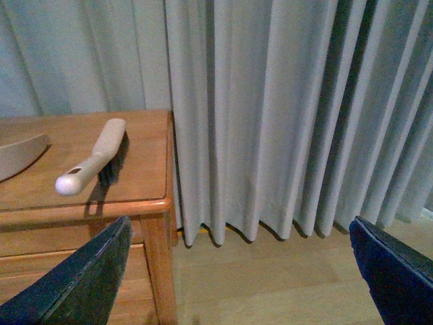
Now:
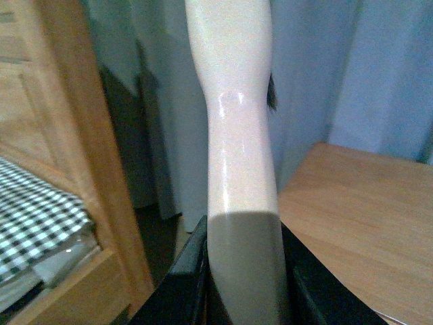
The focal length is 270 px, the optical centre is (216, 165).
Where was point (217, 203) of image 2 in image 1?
moved
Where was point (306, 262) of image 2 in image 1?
on the gripper
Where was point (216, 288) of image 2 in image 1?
moved
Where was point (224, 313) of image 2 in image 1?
moved
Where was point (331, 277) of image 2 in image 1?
on the gripper
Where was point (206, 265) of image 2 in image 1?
on the gripper
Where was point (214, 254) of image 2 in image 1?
moved
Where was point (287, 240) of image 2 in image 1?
on the gripper
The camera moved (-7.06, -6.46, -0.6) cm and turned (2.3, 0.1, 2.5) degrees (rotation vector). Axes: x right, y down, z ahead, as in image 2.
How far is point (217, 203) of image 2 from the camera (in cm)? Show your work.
Match in image 1: it moved, so can't triangulate
Depth ≈ 8.2 cm
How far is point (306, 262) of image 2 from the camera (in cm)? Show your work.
Match in image 1: it moves with the camera, so can't triangulate
Depth ≈ 7.3 cm
